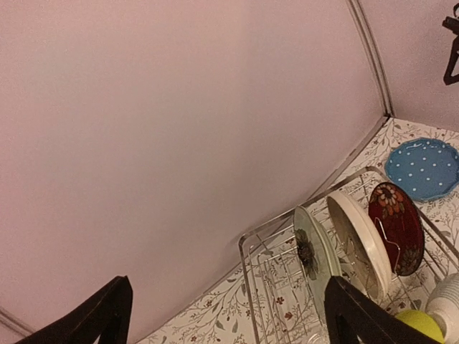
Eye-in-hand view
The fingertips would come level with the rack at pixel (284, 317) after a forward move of 17.6 cm.
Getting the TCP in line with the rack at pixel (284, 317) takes 10.7 cm to the right and 33.8 cm down.
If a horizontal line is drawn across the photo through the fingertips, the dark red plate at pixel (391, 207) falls above it.
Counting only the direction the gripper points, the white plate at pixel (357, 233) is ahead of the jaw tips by 14.0 cm.
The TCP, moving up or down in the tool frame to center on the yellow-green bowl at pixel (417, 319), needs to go 16.9 cm down.
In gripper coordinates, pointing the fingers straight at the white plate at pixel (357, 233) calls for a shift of 15.6 cm to the right and 9.5 cm down.
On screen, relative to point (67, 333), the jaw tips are higher.
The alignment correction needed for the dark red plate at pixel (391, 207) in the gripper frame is 26.6 cm to the right and 11.4 cm down.
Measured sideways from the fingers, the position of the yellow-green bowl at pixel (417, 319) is 23.7 cm to the right.
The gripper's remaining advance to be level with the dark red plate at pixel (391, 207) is 21.4 cm.
